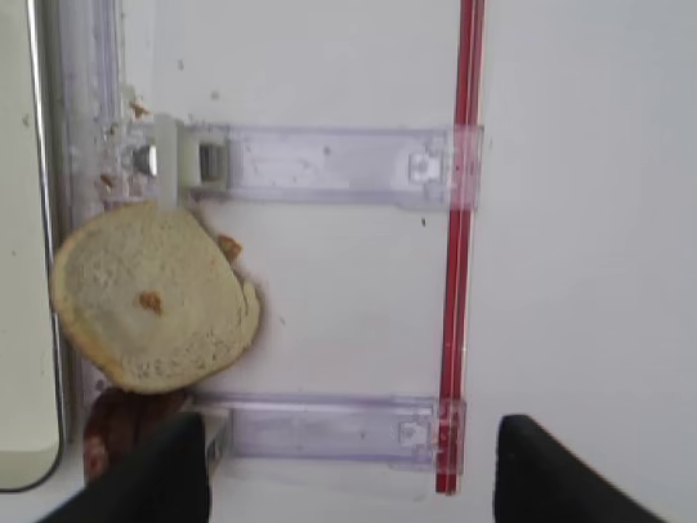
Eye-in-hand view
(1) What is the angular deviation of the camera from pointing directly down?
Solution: 9 deg.
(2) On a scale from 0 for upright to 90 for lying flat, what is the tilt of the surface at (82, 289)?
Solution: 36 deg.
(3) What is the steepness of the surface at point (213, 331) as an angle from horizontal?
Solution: 36 deg.
